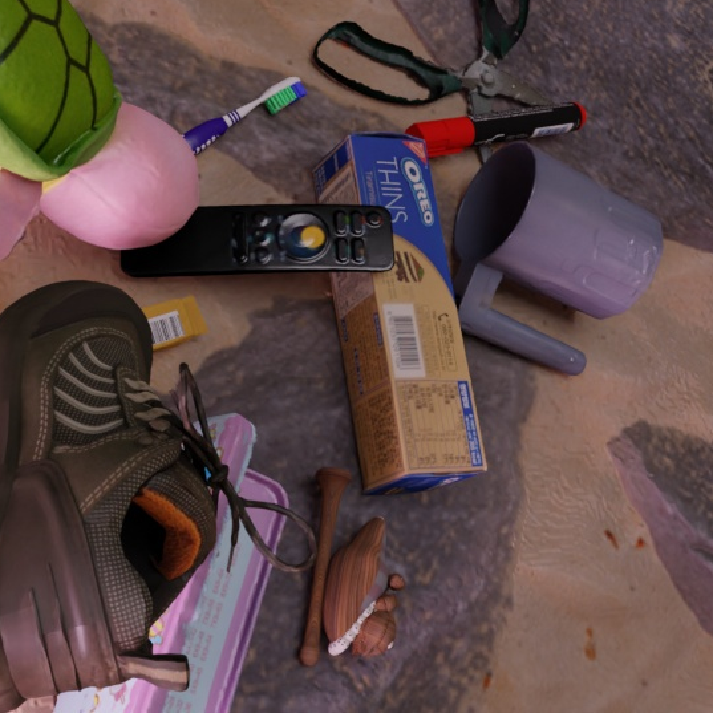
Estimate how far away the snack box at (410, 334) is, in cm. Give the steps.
Opposite edges: (364, 133), (426, 490)
True size ~ 21.2 cm
Apparent size = sqrt((426 - 364)**2 + (490 - 133)**2) = 362 px
Focal length ~ 1220 px
Depth = focal length * true size / apparent size = 1220 * 21.2 / 362 = 71.4 cm
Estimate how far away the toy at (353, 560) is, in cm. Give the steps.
Opposite edges: (334, 467), (314, 666)
True size ~ 10.7 cm
Apparent size = sqrt((334 - 314)**2 + (666 - 467)**2) = 200 px
Depth = focal length * true size / apparent size = 1220 * 10.7 / 200 = 65.3 cm
